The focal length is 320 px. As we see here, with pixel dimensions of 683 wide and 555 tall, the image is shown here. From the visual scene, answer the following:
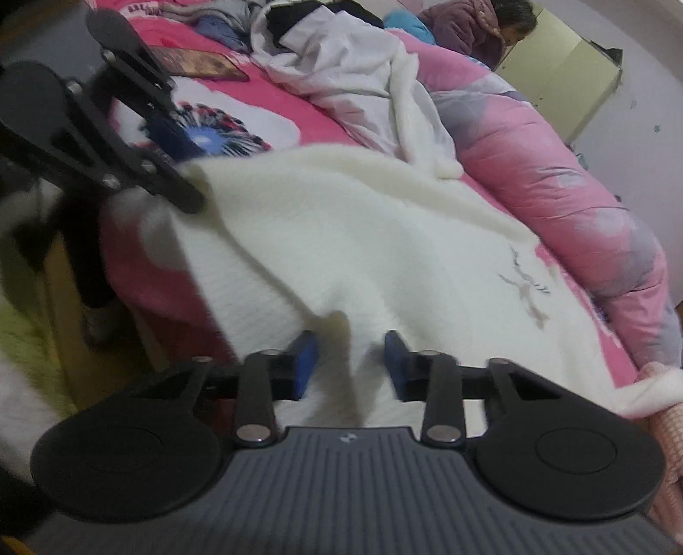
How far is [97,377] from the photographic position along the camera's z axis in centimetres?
49.9

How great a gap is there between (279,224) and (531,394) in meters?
0.168

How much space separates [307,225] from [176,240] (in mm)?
84

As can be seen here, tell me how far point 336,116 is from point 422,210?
0.220 meters

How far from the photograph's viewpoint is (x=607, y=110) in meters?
1.640

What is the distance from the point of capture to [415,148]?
473mm

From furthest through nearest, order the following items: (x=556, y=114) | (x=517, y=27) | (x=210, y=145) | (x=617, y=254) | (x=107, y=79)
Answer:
(x=556, y=114), (x=517, y=27), (x=617, y=254), (x=210, y=145), (x=107, y=79)

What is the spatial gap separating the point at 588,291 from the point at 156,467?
988 mm

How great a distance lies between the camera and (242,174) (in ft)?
0.626

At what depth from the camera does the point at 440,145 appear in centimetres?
63.6

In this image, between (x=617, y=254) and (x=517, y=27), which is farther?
(x=517, y=27)

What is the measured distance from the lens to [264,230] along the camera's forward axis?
0.627 feet

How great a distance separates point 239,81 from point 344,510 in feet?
1.588

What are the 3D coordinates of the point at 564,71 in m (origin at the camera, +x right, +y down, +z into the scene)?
(1.573, -1.444, 1.525)

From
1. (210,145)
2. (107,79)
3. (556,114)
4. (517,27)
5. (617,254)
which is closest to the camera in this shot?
(107,79)

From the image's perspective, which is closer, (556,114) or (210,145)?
(210,145)

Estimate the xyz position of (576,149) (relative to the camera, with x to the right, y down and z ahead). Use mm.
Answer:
(1843, -987, 1900)

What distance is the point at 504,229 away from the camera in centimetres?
48.3

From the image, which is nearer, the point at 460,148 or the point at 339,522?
the point at 339,522

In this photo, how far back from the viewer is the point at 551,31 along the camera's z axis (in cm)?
145.5

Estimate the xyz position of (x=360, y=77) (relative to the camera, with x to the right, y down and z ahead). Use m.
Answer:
(0.031, -0.335, 0.469)

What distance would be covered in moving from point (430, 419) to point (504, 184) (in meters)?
0.774

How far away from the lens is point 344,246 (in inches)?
8.43
